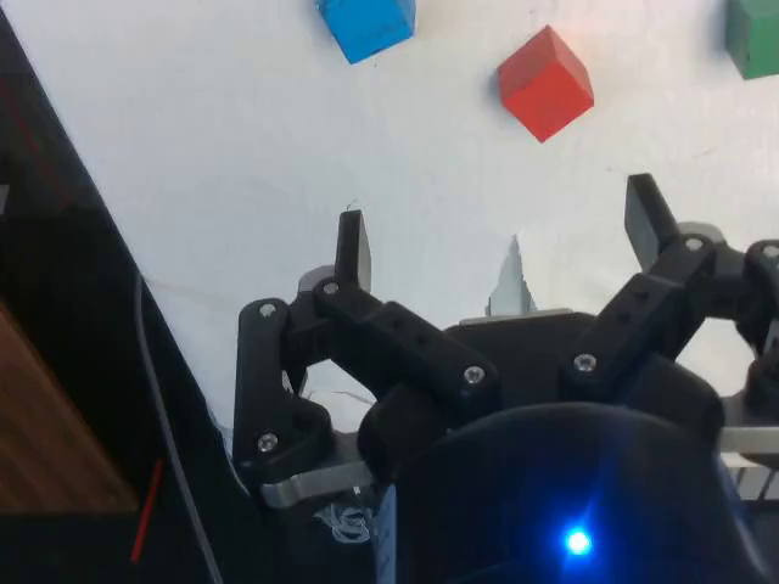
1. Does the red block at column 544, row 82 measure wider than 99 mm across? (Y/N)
N.
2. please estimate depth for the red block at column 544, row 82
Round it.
52 cm.
